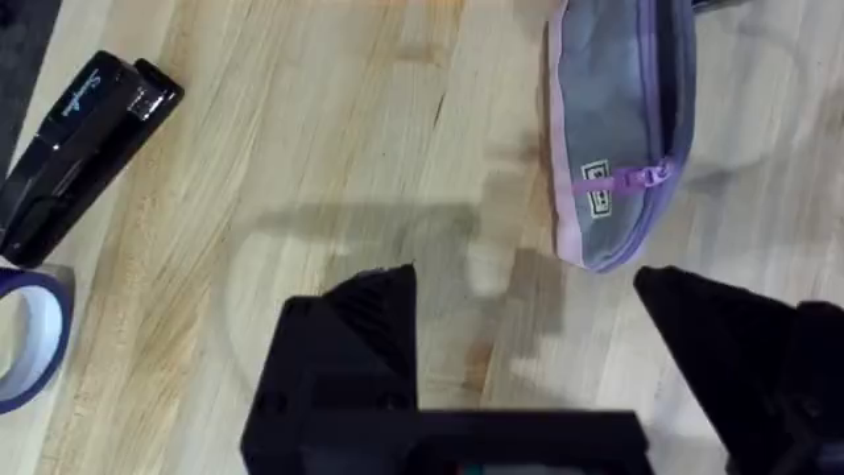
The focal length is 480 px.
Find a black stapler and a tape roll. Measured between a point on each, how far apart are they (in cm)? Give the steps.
Black stapler: at (121, 98), depth: about 34.2 cm
Tape roll: at (48, 298), depth: about 35.1 cm
Gap in the image plane: about 15.6 cm
Depth gap = 35.1 - 34.2 = 0.9 cm
Distance = sqrt(gap in the image plane^2 + depth gap^2) = sqrt(15.6^2 + 0.9^2) = 15.6 cm
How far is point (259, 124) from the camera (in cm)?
38.7
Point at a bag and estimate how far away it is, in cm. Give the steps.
Position in the image: (620, 40)
Edge pixels: (550, 135), (691, 135)
Size in pixels = 691 - 550 = 141 px
True size: about 9.8 cm
Distance from the camera = focal length * true size / size in pixels = 480 * 9.8 / 141 = 33.4 cm
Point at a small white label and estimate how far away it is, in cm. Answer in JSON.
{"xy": [596, 170], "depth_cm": 32.7}
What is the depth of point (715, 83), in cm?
40.5
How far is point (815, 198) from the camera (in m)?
0.40
